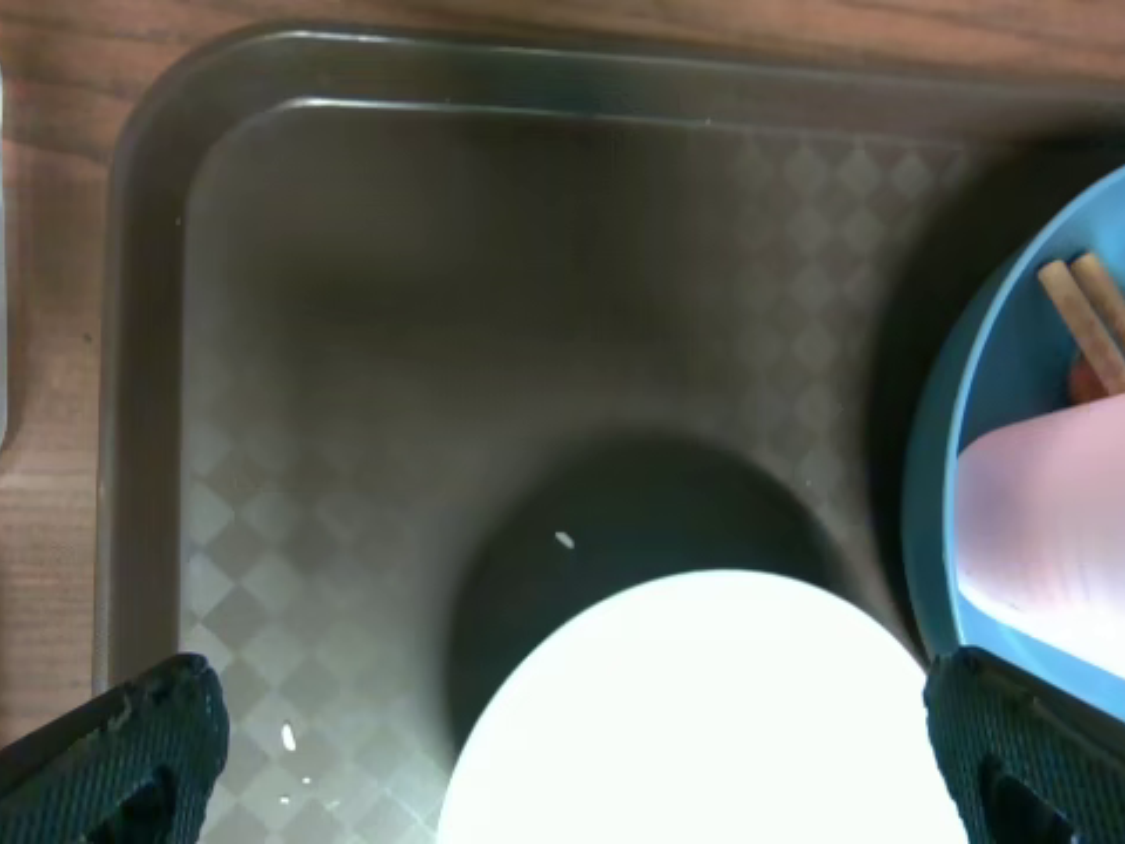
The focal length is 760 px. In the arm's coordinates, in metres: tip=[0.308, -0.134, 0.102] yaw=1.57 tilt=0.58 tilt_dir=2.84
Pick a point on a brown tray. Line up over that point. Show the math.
Brown tray: pixel (542, 291)
Spot straight below the gripper: (486, 590)
Offset right in the image ≈ 0.014 m
Offset up in the image ≈ 0.081 m
Image right, in the arm's axes = (cos(yaw), sin(yaw)) = (cos(1.57), sin(1.57)) = (0.001, 1.000)
Image up, in the arm's axes = (-sin(yaw), cos(yaw)) = (-1.000, 0.001)
Move = offset right × image right + offset up × image up = 0.014 × (0.001, 1.000) + 0.081 × (-1.000, 0.001) = (-0.081, 0.014) m
Target = tip + move = (0.308, -0.134) + (-0.081, 0.014) = (0.227, -0.120) m
Length of the move = √((-0.081)² + 0.014²) = 0.082 m
Lined up before the move (within 0.02 m)? 0.082 ≥ 0.02, so no
